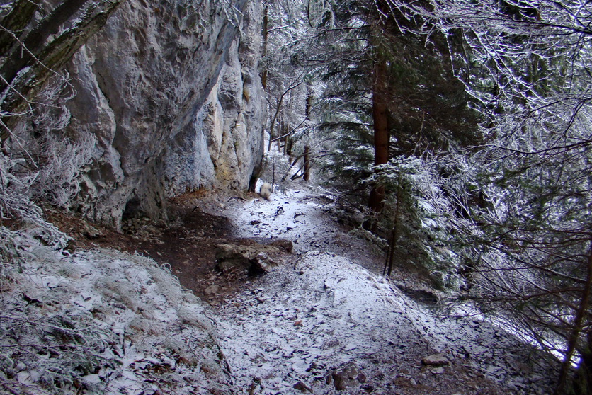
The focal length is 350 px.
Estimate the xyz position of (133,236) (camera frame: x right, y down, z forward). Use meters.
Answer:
(-2.98, 0.72, 6.38)

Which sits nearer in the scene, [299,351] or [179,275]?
[299,351]

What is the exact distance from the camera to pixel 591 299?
8.58ft

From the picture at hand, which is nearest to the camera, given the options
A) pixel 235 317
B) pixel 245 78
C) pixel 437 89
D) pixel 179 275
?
pixel 235 317

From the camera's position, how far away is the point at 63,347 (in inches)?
91.8

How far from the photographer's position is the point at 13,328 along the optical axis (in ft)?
7.26

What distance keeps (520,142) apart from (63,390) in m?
4.42

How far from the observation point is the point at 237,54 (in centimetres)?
1406

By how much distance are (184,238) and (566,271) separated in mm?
6412

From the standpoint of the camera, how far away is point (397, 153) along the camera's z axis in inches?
336

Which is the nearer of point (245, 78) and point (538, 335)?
point (538, 335)

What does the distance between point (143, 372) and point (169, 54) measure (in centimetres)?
570

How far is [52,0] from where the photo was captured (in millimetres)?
4341

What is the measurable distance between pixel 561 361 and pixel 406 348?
1.38 m

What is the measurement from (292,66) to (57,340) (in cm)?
829

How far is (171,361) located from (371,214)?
15.5ft

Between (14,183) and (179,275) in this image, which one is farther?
(179,275)

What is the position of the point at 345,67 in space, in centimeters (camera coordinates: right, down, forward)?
(121, -315, 847)

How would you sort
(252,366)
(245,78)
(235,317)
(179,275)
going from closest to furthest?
(252,366) → (235,317) → (179,275) → (245,78)

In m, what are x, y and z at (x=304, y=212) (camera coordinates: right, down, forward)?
(0.28, 0.49, 11.88)

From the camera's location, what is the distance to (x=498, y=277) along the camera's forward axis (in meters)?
3.53

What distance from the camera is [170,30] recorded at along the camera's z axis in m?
6.31

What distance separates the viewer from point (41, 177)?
15.7 ft
